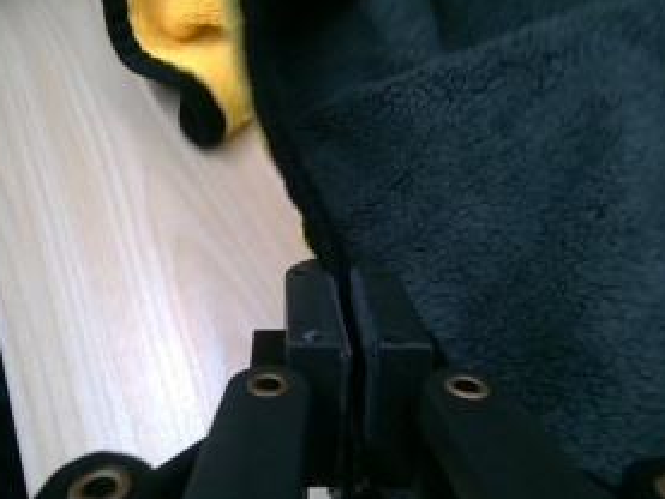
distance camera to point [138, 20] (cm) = 19.1
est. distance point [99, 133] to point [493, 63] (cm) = 15.2
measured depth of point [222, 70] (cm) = 18.8
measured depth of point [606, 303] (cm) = 13.5
